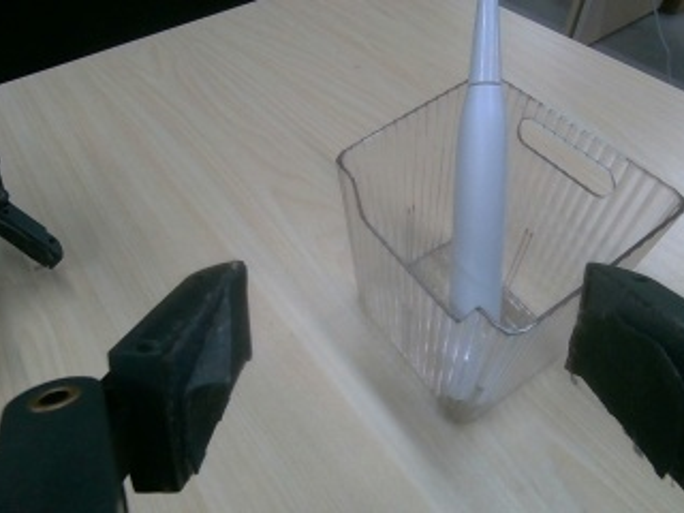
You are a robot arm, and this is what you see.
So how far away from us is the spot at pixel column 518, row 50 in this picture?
Approximately 0.449 m.
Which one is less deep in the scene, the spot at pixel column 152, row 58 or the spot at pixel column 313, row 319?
The spot at pixel column 313, row 319 is closest.
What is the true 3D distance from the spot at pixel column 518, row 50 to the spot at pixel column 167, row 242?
The distance is about 0.374 m.
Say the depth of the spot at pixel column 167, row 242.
That's 0.319 m.
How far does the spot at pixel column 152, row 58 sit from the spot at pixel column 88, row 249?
0.243 m
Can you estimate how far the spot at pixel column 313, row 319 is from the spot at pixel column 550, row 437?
Estimated: 0.141 m.
